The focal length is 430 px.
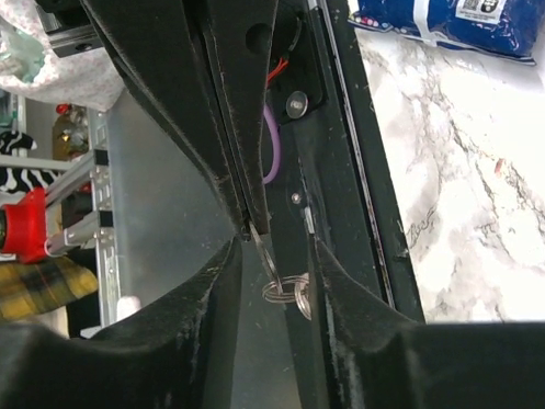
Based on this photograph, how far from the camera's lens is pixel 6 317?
1.048m

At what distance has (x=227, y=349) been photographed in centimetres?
11.1

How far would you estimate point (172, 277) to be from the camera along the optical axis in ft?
2.066

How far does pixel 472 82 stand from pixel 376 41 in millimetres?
107

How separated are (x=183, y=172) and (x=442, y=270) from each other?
0.392m

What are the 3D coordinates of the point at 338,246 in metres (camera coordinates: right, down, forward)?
(0.066, 0.041, 0.428)

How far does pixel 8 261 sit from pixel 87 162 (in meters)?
0.446

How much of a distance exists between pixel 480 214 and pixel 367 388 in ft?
1.048

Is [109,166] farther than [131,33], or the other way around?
[109,166]

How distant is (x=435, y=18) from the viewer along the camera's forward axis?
1.034 feet

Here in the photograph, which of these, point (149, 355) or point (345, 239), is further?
point (345, 239)

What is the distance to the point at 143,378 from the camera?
5.1 cm

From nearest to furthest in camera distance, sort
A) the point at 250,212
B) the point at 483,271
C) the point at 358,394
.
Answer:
the point at 358,394
the point at 250,212
the point at 483,271

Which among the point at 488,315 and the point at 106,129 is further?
the point at 106,129

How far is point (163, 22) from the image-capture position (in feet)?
0.321

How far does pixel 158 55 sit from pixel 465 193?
29.9 centimetres

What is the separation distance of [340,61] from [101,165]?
533mm

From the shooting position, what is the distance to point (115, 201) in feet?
2.527

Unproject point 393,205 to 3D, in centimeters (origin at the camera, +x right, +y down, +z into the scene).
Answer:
(11.0, 0.1, 38.9)

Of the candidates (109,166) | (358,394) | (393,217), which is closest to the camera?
(358,394)

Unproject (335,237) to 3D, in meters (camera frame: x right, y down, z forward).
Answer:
(0.063, 0.033, 0.431)

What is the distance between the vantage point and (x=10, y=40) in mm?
644

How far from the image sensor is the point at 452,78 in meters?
0.349
